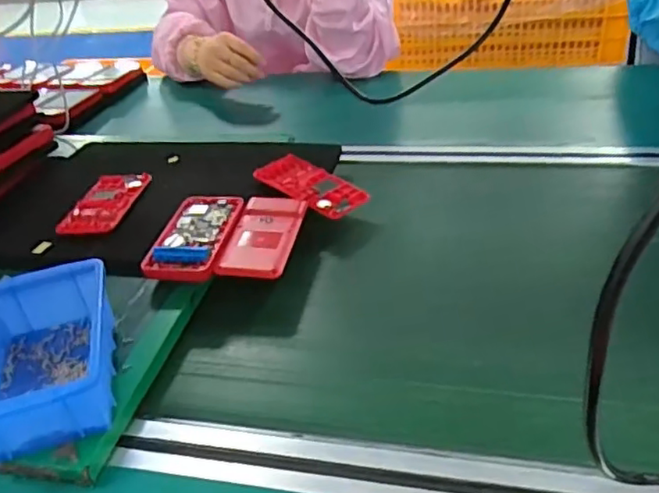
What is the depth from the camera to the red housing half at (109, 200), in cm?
65.0
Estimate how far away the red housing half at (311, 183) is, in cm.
64.2
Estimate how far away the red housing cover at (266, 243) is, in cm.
57.1
